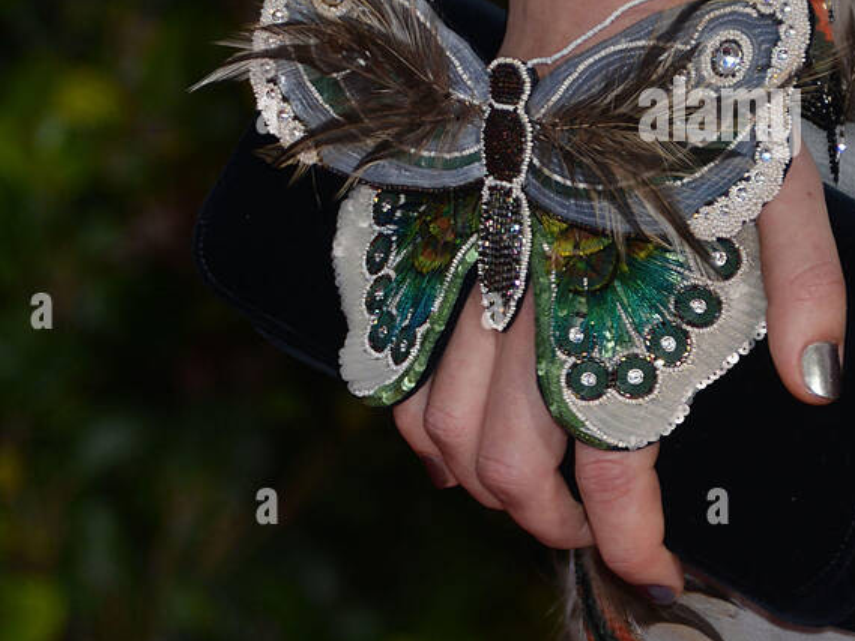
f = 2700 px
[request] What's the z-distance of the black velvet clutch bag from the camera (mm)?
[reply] 696 mm.
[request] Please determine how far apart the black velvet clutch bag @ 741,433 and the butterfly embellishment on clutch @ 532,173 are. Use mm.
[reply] 87 mm.
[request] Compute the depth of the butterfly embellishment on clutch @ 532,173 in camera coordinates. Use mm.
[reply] 706 mm.
